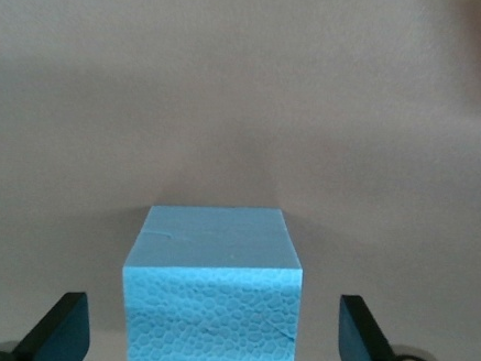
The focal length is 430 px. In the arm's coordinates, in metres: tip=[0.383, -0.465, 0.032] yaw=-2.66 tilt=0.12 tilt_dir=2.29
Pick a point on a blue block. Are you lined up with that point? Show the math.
Blue block: pixel (214, 318)
Spot straight below the gripper: (213, 318)
Gap right in the image ~ 0.002 m
Gap up in the image ~ 0.015 m
Image right, in the arm's axes = (cos(yaw), sin(yaw)) = (cos(-2.66), sin(-2.66)) = (-0.886, -0.463)
Image up, in the arm's axes = (-sin(yaw), cos(yaw)) = (0.463, -0.886)
Move = gap right * image right + gap up * image up = 0.002 * (-0.886, -0.463) + 0.015 * (0.463, -0.886) = (0.005, -0.014) m
Target = tip + move = (0.383, -0.465) + (0.005, -0.014) = (0.388, -0.479) m
Length of the move = sqrt(0.005**2 + (-0.014)**2) = 0.015 m
Lined up (within 0.02 m)? 0.015 < 0.02, so yes
